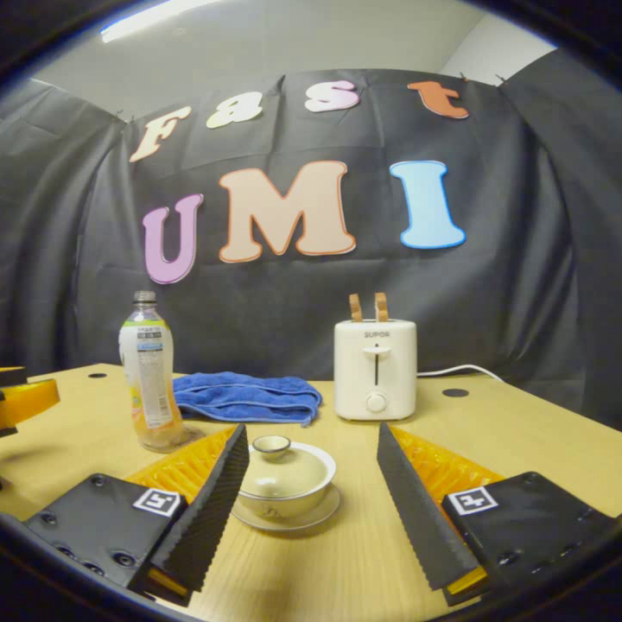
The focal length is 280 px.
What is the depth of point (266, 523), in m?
0.157
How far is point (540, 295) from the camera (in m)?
0.563
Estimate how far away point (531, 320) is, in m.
0.579
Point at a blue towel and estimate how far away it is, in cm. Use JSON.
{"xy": [226, 396], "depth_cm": 45.4}
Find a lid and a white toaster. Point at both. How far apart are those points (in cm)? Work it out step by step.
Lid: pixel (288, 469), depth ≈ 17.3 cm
White toaster: pixel (372, 344), depth ≈ 40.7 cm
Offset in the image plane ≈ 13.1 cm
Depth offset = 40.7 - 17.3 = 23.4 cm
Straight-line distance = √(offset in the image plane² + depth offset²) = √(13.1² + 23.4²) = 26.8 cm
